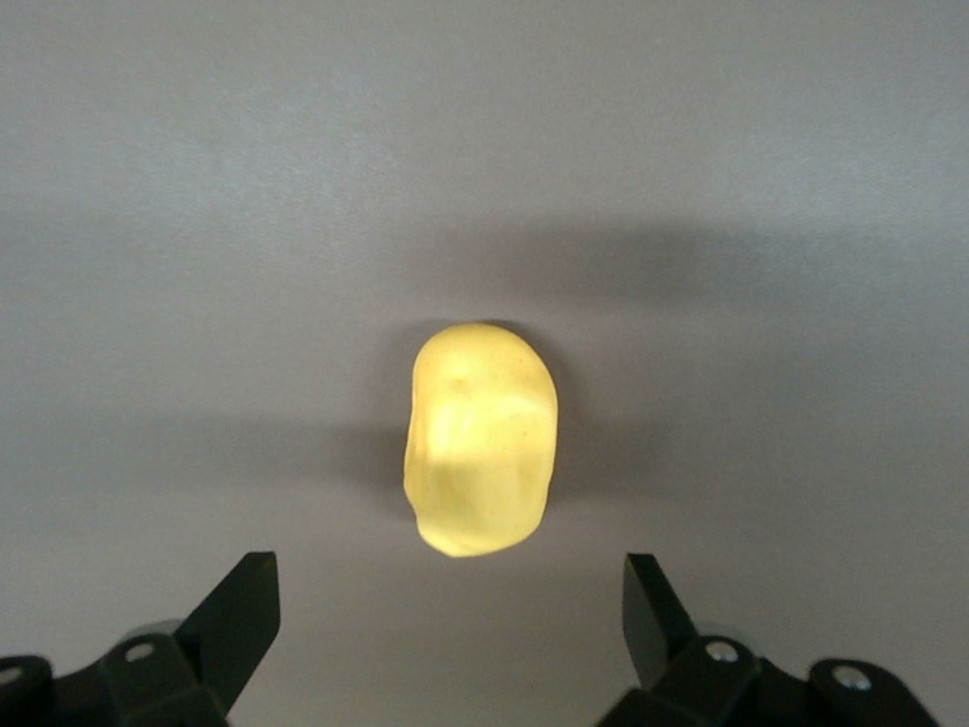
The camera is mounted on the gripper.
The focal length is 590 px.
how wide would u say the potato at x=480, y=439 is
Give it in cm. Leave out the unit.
5.6
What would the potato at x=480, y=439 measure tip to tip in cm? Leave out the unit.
8.8
